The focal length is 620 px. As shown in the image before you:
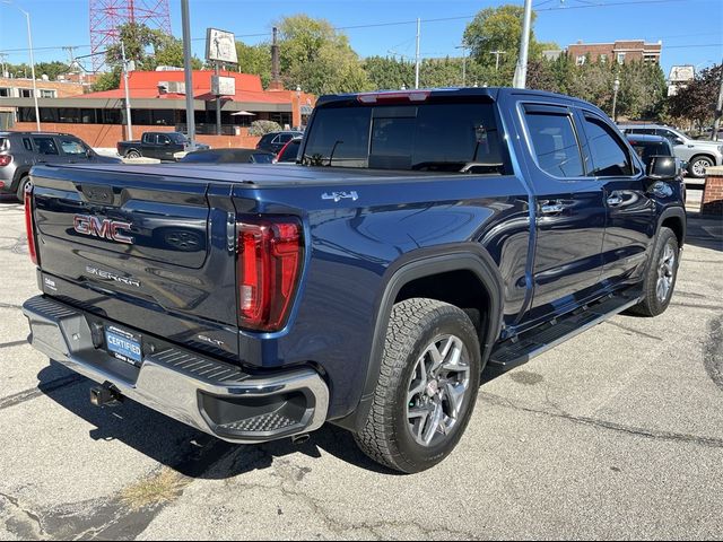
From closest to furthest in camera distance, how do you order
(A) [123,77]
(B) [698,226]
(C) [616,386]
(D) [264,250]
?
(D) [264,250] < (C) [616,386] < (B) [698,226] < (A) [123,77]

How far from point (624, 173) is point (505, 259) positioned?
221cm

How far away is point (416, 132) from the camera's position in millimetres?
4301

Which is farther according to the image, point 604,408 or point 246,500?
point 604,408

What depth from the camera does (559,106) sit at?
441cm

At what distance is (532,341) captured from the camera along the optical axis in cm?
405

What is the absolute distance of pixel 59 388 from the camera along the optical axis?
4.29 meters

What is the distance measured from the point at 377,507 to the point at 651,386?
260 centimetres

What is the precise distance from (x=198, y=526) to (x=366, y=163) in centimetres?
276

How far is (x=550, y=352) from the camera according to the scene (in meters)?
5.24

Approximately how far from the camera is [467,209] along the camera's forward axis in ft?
10.8

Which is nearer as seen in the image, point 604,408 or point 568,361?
point 604,408

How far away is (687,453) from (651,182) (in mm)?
2665

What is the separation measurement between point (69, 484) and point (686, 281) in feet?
24.9

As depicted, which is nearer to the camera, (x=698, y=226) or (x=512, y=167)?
(x=512, y=167)

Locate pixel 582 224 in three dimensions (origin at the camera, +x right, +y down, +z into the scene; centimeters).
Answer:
(155, -33, 433)

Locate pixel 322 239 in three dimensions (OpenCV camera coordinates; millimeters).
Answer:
(-158, -126, 2510)

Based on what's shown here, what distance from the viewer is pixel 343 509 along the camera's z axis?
115 inches

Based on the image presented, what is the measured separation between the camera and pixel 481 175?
3.52m

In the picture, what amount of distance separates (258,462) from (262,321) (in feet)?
4.24

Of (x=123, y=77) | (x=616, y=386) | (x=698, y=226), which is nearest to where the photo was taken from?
(x=616, y=386)

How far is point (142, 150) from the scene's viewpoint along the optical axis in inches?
1281

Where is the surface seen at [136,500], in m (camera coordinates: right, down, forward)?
(-1.09, 1.11, 2.99)
